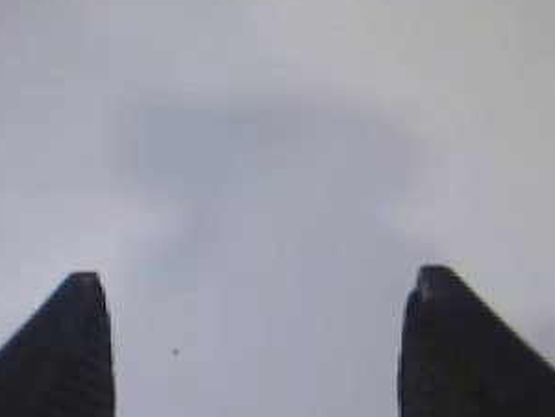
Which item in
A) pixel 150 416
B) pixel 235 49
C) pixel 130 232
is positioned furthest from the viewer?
pixel 235 49

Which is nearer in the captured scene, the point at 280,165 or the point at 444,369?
the point at 444,369

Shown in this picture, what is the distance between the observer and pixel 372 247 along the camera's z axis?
283 mm

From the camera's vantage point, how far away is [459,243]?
11.15 inches

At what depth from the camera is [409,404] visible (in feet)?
0.387

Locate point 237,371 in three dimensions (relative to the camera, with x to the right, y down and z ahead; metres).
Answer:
(-0.011, 0.046, 0.267)

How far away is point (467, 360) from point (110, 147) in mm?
218

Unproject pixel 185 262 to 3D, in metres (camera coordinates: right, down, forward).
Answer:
(-0.028, 0.016, 0.280)

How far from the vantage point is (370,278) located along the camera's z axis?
0.914 ft

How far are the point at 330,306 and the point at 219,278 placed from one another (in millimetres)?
34

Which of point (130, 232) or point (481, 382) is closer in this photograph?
point (481, 382)

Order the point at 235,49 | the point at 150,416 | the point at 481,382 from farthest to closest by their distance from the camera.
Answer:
1. the point at 235,49
2. the point at 150,416
3. the point at 481,382

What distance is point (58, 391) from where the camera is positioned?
0.304 ft

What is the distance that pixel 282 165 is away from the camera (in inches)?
11.56

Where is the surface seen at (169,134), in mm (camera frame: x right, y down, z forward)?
(-36, -24, 299)

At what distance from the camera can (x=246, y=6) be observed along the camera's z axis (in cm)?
32.0

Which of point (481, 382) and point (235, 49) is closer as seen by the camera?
point (481, 382)

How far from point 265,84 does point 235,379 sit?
0.325 ft

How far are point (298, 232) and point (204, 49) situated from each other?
76 millimetres

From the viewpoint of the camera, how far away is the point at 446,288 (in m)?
0.112

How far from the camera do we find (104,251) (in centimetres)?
28.2

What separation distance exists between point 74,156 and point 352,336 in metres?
0.106

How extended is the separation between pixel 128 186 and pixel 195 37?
61mm
